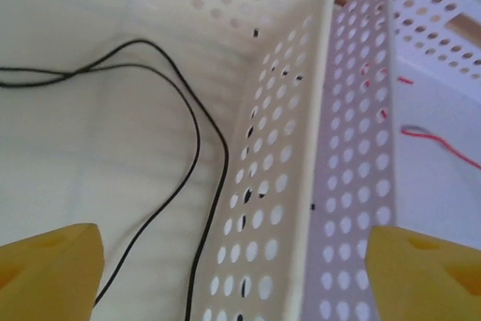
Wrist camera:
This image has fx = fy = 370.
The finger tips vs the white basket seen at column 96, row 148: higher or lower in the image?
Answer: Lower.
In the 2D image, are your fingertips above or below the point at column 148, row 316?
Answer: Above.
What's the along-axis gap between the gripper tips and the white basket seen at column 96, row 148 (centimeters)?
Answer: About 10.3 cm.
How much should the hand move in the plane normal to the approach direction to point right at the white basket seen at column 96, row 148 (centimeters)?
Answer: Left 7.5 cm; down 3.8 cm.
